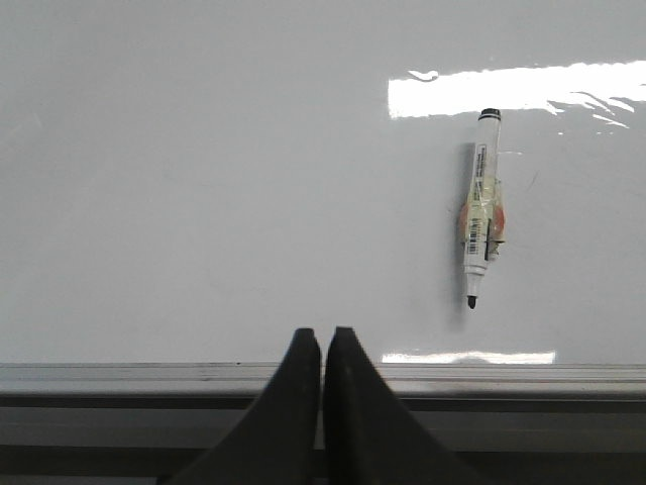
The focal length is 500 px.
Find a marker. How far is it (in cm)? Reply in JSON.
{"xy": [480, 219], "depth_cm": 32.0}
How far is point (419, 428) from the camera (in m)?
0.074
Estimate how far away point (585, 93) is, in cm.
37.9
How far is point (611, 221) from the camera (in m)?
0.344
